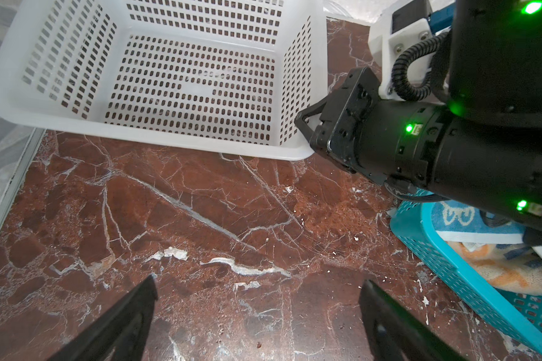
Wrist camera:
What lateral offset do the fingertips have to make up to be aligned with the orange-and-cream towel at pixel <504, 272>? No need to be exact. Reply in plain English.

The horizontal offset in the image from the tool tip to the orange-and-cream towel at pixel <504, 272> is 14 inches to the right.

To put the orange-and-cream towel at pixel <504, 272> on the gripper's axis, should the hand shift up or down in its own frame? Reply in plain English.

For pointing at the orange-and-cream towel at pixel <504, 272>, the required vertical shift in the end effector's frame is down.

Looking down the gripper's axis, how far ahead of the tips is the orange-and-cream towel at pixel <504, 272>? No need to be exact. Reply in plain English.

The orange-and-cream towel at pixel <504, 272> lies ahead of the gripper tips, along the gripper axis, by 6 inches.

